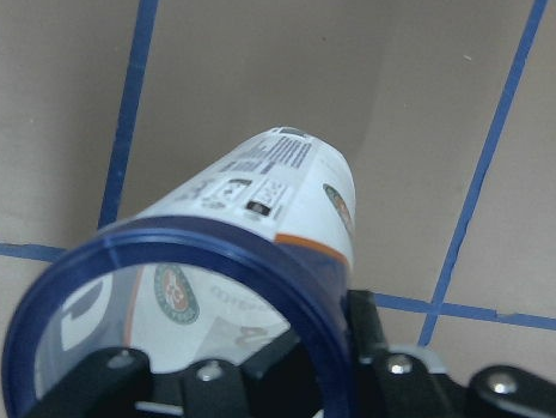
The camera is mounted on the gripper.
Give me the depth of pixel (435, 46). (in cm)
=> 35.4
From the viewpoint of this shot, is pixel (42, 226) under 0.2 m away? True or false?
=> false
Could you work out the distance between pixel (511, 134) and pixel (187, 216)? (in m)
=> 0.316
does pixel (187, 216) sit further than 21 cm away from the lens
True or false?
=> false
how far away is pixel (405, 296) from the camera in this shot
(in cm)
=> 40.8
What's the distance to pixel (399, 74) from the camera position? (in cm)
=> 35.5
